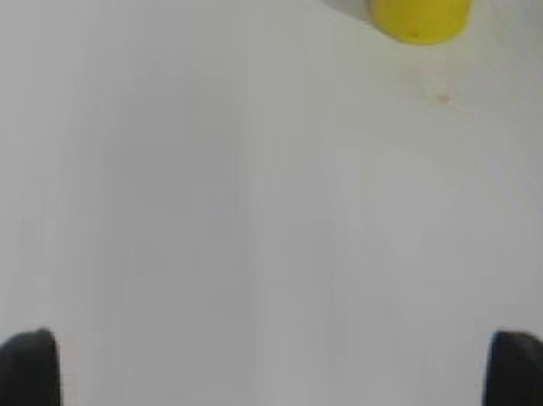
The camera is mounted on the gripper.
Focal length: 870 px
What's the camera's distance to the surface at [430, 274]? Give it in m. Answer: I'd estimate 0.337 meters.
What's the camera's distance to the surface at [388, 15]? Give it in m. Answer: I'd estimate 0.416 meters.
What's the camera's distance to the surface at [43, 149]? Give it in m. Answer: I'd estimate 0.389 meters.
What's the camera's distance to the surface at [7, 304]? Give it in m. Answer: I'd estimate 0.337 meters.
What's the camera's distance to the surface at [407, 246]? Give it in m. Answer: I'd estimate 0.345 meters.
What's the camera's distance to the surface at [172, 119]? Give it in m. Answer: I'd estimate 0.397 meters.
